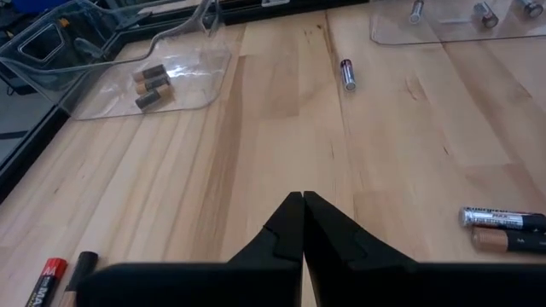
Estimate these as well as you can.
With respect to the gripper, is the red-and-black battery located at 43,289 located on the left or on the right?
left

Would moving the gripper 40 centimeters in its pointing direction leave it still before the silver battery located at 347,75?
no

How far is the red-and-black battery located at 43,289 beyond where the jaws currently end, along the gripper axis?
approx. 2.8 inches

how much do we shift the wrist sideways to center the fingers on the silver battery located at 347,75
right: 3.0 inches

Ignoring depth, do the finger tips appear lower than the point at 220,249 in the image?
no

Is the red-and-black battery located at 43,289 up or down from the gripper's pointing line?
down

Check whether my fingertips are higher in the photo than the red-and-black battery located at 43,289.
yes

